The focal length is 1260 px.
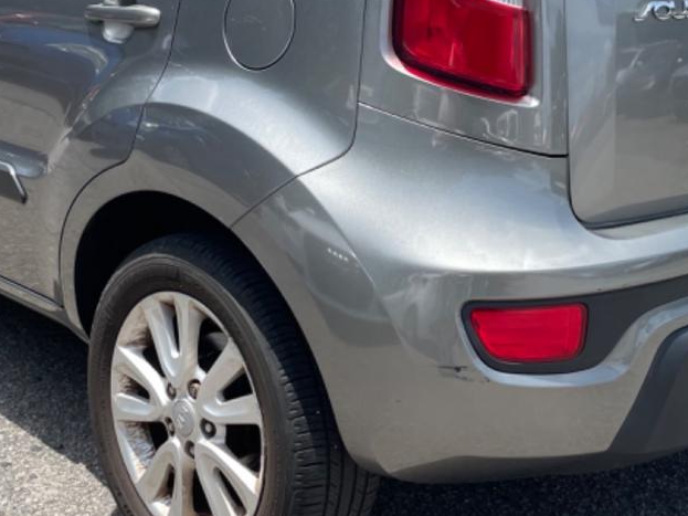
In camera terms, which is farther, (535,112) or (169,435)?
(169,435)

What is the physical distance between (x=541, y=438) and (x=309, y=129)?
0.68m

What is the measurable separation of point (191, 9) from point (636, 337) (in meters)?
1.07

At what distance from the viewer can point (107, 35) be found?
2.67 m

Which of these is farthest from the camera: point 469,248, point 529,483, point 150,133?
point 529,483

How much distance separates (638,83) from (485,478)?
771 millimetres

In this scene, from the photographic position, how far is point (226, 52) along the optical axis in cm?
241

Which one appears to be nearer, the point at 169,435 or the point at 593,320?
the point at 593,320

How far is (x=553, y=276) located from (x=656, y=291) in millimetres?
243

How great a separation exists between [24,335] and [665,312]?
94.3 inches

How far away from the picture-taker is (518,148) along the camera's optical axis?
2.16 meters

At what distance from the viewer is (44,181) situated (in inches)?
114

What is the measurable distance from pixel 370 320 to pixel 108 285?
78cm

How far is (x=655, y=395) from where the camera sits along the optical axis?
230 centimetres

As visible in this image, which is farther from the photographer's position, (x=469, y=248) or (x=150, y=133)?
(x=150, y=133)

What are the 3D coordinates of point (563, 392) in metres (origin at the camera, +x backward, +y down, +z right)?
(-2.22, 0.23, 0.38)

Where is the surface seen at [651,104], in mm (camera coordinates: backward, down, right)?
(-2286, -281, 561)

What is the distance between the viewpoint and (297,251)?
225 centimetres

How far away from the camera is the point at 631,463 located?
92.5 inches

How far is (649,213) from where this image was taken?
2330mm

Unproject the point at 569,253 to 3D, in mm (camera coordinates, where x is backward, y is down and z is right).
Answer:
(-2171, -9, 386)

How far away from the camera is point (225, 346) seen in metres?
2.51

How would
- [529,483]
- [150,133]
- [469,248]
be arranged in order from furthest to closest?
[529,483] → [150,133] → [469,248]
